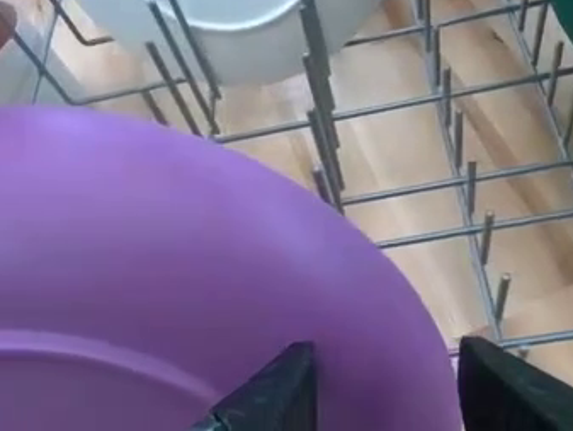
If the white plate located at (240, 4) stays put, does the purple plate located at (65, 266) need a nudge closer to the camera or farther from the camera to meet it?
farther

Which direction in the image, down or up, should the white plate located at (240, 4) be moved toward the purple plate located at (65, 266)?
down

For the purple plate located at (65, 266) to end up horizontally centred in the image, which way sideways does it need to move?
right

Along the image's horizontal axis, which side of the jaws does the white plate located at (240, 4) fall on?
left

